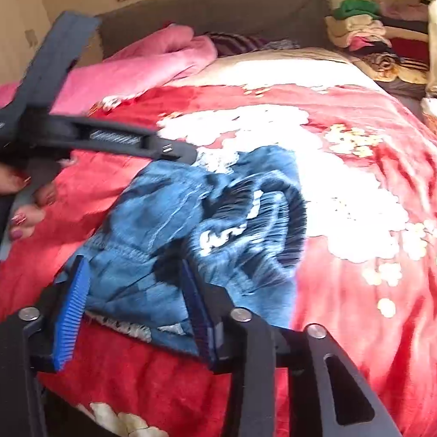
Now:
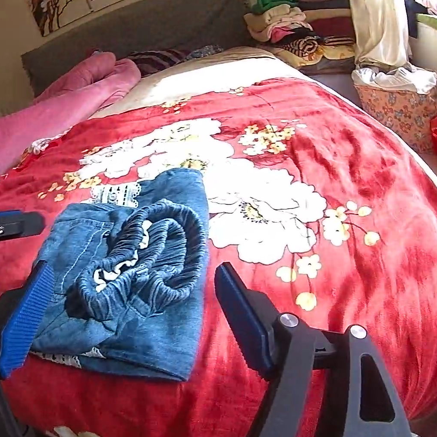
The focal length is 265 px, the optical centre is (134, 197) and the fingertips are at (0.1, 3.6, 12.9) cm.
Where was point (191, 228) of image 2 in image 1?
[295, 208]
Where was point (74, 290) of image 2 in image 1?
[167, 252]
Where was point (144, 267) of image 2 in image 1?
[258, 238]
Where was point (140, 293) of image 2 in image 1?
[243, 267]
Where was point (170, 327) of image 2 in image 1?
[261, 310]
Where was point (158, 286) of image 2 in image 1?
[267, 261]
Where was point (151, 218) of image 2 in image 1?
[263, 187]
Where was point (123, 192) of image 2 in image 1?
[215, 159]
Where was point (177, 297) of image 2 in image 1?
[282, 278]
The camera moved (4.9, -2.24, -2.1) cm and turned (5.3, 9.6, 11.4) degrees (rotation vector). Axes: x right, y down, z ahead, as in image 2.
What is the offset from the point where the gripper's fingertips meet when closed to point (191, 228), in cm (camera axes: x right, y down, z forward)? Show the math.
Match in image 1: (295, 208)
Lens distortion: too large to triangulate
Depth ≈ 22.3 cm
Right of the camera = (x - centre x) * depth / focal length = (191 - 134) * 22.3 / 265 = 4.8 cm
Down from the camera = (y - centre y) * depth / focal length = (228 - 197) * 22.3 / 265 = 2.6 cm
From the fingertips = (right, down, depth) - fingertips = (4.8, 2.6, 22.3) - (0.1, 3.6, 12.9) = (4.7, -1.0, 9.4) cm
Would the fingertips close on that exact spot? no
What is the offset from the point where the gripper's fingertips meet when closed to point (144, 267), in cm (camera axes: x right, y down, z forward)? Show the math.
Match in image 1: (258, 238)
Lens distortion: too large to triangulate
Depth ≈ 19.1 cm
Right of the camera ≈ 0.8 cm
Down from the camera ≈ 5.2 cm
From the fingertips = (right, down, depth) - fingertips = (0.8, 5.2, 19.1) - (0.1, 3.6, 12.9) = (0.7, 1.6, 6.2) cm
Would the fingertips close on that exact spot? no
